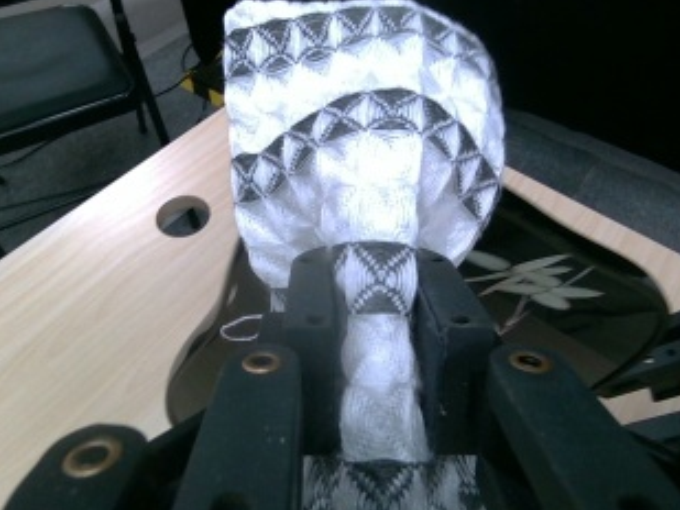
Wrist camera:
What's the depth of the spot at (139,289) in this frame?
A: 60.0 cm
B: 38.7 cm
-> B
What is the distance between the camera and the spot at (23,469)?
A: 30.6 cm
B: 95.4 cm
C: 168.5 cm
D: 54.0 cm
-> A
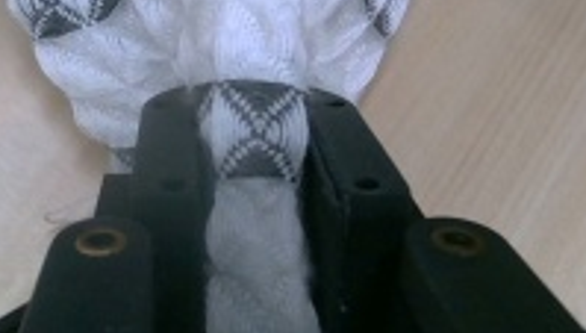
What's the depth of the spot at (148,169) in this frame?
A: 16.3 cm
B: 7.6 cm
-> B
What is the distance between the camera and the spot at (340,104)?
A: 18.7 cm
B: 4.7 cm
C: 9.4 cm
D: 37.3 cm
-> C
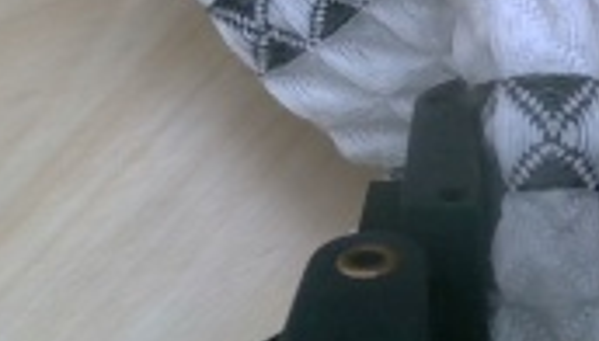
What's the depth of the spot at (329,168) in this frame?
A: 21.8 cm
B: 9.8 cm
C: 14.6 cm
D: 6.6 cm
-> C
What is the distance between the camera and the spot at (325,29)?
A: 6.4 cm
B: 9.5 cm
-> B
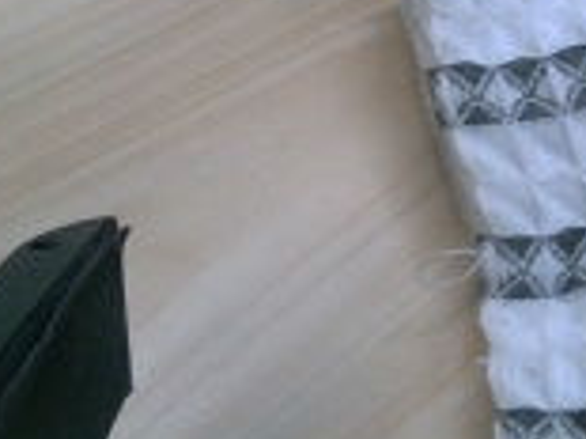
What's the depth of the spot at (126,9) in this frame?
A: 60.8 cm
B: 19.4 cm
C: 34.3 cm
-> B
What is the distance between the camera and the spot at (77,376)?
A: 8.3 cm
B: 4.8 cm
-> A
